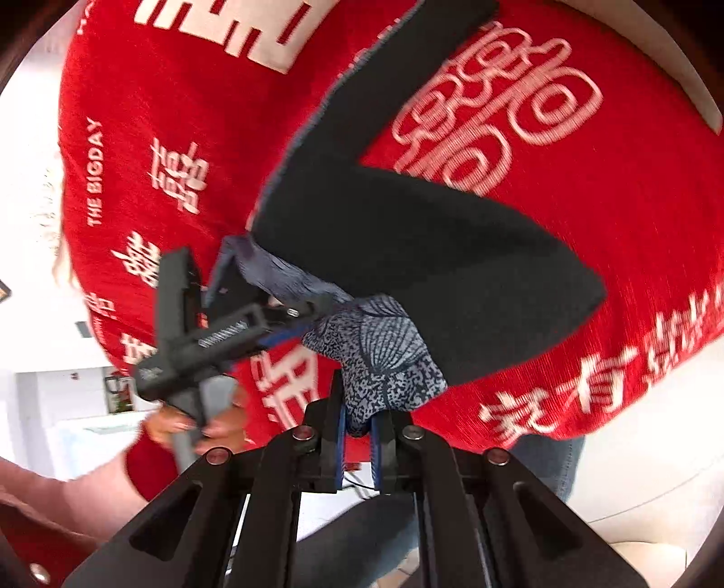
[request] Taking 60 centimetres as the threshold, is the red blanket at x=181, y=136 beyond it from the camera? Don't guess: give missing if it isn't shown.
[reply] no
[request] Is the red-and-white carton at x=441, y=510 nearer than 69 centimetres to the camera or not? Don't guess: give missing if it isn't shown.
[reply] missing
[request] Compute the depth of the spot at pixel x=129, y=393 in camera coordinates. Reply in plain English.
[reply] Looks like 242.9 centimetres.
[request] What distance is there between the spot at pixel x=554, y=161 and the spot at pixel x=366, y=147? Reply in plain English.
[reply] Around 18.1 centimetres.
